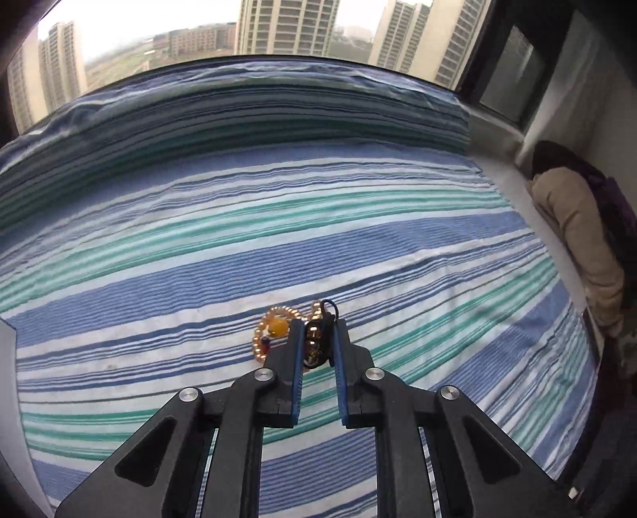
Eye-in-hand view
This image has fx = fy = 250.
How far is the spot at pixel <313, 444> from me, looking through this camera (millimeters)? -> 168 millimeters
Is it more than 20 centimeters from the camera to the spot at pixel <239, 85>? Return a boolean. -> True
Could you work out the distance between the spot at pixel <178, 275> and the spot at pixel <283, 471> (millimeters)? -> 217 millimeters
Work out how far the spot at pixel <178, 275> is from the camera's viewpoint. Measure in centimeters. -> 23.1 centimeters
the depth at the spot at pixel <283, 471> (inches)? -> 5.9 inches
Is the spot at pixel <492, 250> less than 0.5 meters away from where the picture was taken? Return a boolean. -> True
